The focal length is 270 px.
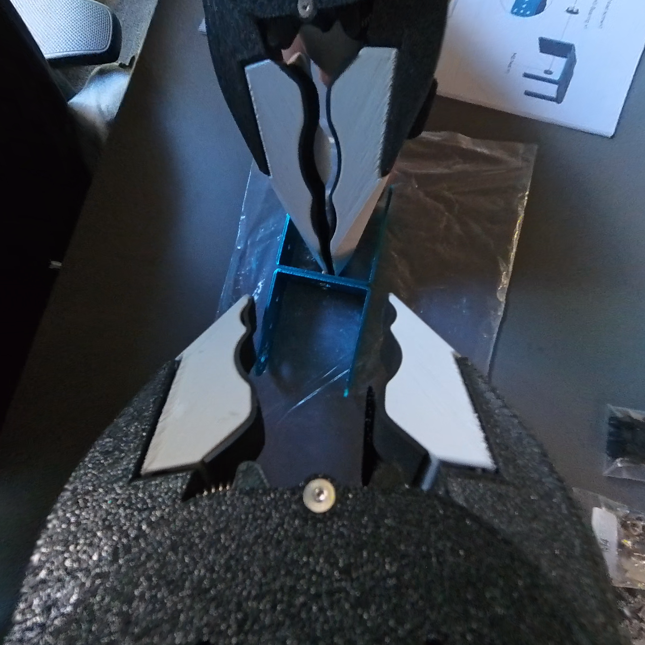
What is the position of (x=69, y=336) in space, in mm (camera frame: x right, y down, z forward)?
(-179, 10, 191)

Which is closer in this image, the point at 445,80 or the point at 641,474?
the point at 641,474

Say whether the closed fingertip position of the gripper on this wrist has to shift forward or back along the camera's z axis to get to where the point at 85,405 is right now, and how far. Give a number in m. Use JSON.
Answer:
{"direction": "forward", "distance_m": 0.034}

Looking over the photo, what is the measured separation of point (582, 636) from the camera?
0.038m

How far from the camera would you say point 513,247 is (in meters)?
0.168

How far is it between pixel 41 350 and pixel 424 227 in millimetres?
278

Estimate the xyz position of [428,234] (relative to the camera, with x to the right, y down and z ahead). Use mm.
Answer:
(68, -56, 173)

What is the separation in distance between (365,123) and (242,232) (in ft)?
0.350

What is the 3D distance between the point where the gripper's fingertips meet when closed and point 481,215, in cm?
11.5

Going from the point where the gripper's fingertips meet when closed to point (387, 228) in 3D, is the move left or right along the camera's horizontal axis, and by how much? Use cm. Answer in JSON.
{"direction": "right", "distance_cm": 4.3}

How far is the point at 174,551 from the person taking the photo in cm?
4.5

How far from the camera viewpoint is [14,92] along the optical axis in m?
0.206

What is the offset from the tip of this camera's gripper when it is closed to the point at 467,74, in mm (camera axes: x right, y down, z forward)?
(96, -148, 25)

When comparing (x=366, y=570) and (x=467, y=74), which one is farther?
(x=467, y=74)

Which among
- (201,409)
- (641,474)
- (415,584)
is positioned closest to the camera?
(415,584)

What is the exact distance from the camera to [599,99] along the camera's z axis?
169 mm

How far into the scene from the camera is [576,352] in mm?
160

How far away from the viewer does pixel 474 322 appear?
16.7cm

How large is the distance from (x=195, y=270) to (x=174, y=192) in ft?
0.193

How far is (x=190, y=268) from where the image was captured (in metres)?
0.187

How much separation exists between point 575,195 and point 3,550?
0.438m

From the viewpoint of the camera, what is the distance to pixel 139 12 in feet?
3.510

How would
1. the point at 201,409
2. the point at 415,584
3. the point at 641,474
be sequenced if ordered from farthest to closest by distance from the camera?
the point at 641,474, the point at 201,409, the point at 415,584

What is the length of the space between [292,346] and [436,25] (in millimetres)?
154

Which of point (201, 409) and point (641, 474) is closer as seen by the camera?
point (201, 409)

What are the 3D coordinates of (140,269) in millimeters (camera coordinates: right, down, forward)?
(-128, -37, 190)

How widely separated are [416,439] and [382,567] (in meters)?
0.028
